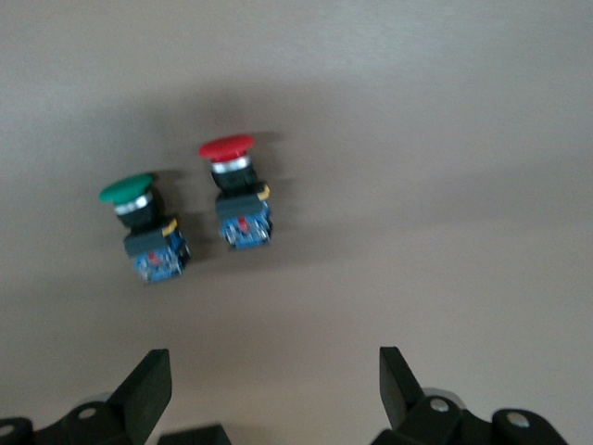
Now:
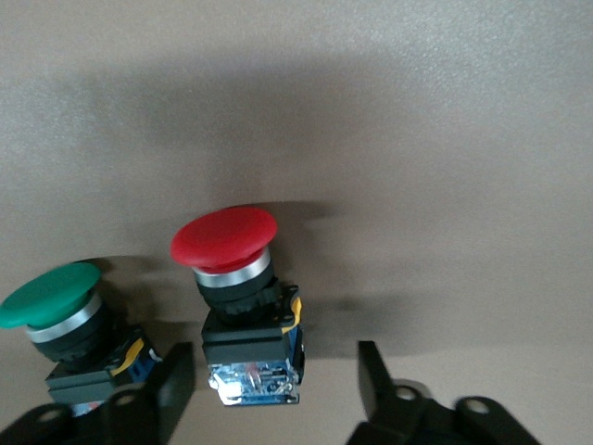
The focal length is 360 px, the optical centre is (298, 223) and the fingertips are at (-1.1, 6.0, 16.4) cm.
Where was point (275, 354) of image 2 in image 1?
[256, 211]
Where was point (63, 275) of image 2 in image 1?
[132, 178]
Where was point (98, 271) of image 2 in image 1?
[151, 177]
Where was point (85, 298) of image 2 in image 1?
[144, 190]
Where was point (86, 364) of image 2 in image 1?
[147, 229]
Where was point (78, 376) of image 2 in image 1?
[143, 237]
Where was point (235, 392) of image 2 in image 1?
[234, 240]
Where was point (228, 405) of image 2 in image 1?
[230, 250]
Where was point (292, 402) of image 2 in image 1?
[266, 244]
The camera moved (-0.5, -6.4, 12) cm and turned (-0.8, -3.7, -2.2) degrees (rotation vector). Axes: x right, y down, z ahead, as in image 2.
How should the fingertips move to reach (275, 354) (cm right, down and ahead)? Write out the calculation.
In image 1: (256, 211)
Lens distortion: small
Corrected for the turn = (256, 211) rotated by (0.8, 3.7, 2.2) degrees = (280, 205)
Disparity in y = 205 - 354 = -149 px
Pixels from centre = 205 - 223 = -18 px
Depth = (focal length * move down - pixels from centre * move ahead) / disparity = (360 * (-6.4) - (-18) * 12) / (-149) = (-2304 - (-216)) / (-149) = -2088 / (-149) = 14.0 cm
Right of the camera = (x - centre x) * depth / focal length = (275 - 298) * 14.0 / 360 = -0.9 cm
Down from the camera = (y - centre y) * depth / focal length = (354 - 223) * 14.0 / 360 = 5.1 cm
From the fingertips = (right, down, depth) - fingertips = (-0.9, 5.1, 14.0) - (-1.1, 6.0, 16.4) = (0.2, -0.9, -2.4) cm
Between the fingers? maybe
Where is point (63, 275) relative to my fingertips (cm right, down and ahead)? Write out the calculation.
In image 1: (132, 178)
Lens distortion: small
Corrected for the turn = (132, 178) rotated by (0.8, 3.7, 2.2) degrees = (161, 168)
Disparity in y = 168 - 275 = -107 px
Pixels from centre = 168 - 223 = -55 px
Depth = (focal length * move down - pixels from centre * move ahead) / disparity = (360 * (-6.4) - (-55) * 12) / (-107) = (-2304 - (-660)) / (-107) = -1644 / (-107) = 15.4 cm
Right of the camera = (x - centre x) * depth / focal length = (63 - 298) * 15.4 / 360 = -10.1 cm
Down from the camera = (y - centre y) * depth / focal length = (275 - 223) * 15.4 / 360 = 2.2 cm
From the fingertips = (right, down, depth) - fingertips = (-10.1, 2.2, 15.4) - (-1.1, 6.0, 16.4) = (-9.0, -3.8, -1.0) cm
Between the fingers? no
